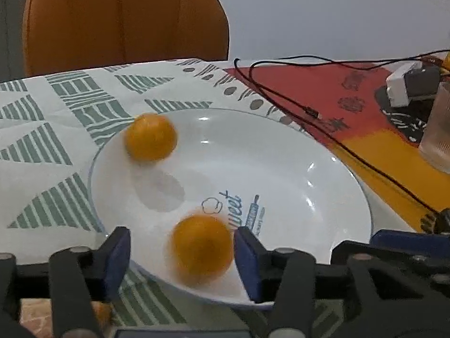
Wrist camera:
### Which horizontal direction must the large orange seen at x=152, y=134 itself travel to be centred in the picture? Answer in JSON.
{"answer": "right"}

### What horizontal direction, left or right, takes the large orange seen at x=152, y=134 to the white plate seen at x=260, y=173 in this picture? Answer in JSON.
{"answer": "right"}

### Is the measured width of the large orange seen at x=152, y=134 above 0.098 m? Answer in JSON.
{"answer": false}

